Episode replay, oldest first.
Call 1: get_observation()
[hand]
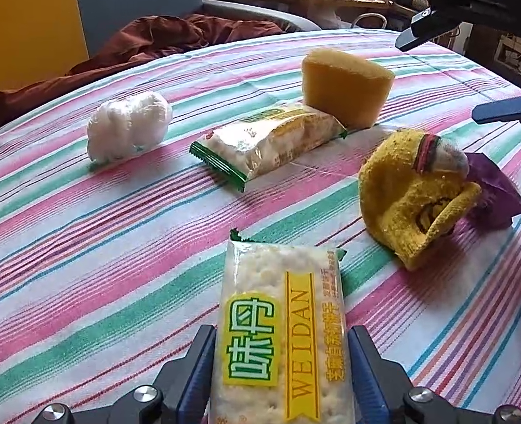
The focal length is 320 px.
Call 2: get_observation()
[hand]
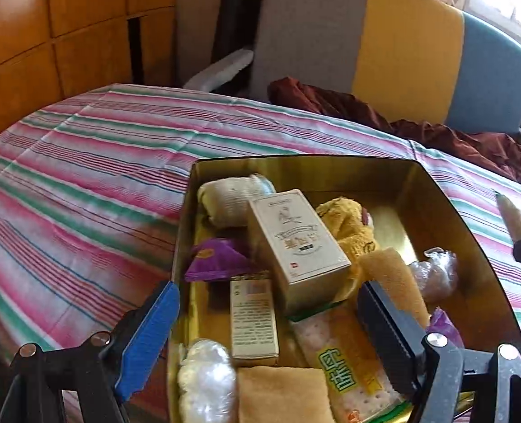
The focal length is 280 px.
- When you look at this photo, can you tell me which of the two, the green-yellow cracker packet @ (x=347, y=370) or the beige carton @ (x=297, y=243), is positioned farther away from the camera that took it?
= beige carton
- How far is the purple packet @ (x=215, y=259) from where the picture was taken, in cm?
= 21.2
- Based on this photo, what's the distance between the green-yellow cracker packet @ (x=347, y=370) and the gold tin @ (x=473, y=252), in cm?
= 17.6
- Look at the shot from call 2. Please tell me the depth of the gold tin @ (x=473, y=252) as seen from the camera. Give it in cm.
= 21.5
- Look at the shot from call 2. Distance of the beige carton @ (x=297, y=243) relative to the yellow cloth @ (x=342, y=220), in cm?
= 5.5
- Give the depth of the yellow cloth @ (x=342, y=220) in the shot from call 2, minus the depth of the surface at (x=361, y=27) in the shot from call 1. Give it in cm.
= -79.5
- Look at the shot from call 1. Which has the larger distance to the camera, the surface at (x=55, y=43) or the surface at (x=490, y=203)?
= surface at (x=55, y=43)
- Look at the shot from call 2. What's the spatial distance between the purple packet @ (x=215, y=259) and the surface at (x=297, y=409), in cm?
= 12.6
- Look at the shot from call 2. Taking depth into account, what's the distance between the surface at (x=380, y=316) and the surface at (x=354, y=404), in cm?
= 10.5
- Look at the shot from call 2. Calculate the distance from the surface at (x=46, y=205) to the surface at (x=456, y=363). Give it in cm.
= 42.4
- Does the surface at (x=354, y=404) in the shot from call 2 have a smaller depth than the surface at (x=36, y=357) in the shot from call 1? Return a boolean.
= false
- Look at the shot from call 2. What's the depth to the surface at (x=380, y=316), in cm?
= 8.7
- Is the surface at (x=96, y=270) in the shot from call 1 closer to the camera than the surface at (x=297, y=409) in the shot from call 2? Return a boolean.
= false
